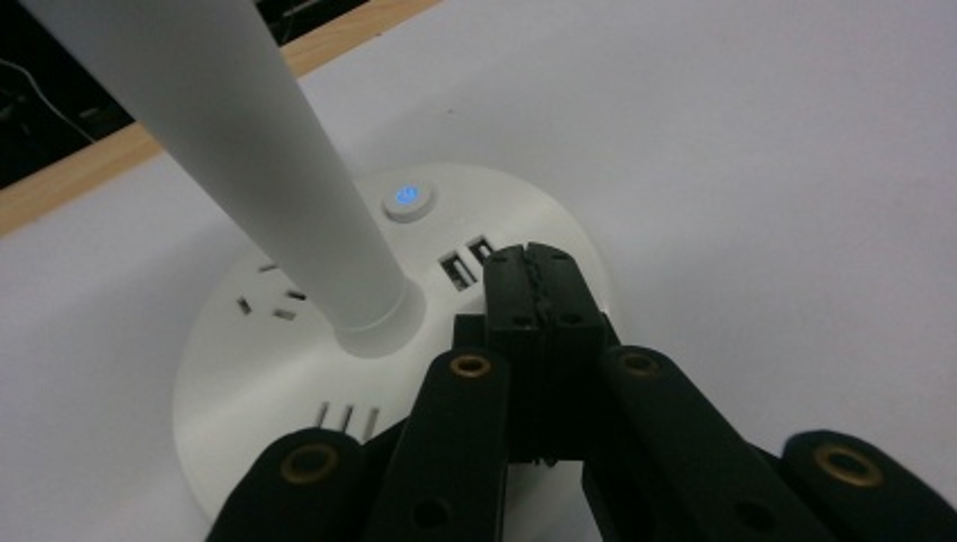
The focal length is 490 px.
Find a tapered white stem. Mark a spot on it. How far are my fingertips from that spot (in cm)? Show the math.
Where the fingertips would meet: at (520, 303), depth ≈ 11.4 cm
Tapered white stem: at (258, 145), depth ≈ 7.4 cm
Forward = object depth - fingertip depth = 7.4 - 11.4 = -4.0 cm
Right of the fingertips ≈ -4.3 cm
Down from the fingertips ≈ -2.6 cm
Straight-line distance = √(forward² + right² + down²) = √((-4.0)² + (-4.3)² + (-2.6)²) = 6.4 cm
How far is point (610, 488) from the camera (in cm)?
7.1
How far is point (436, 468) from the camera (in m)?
0.05
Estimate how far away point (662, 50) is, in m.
0.22
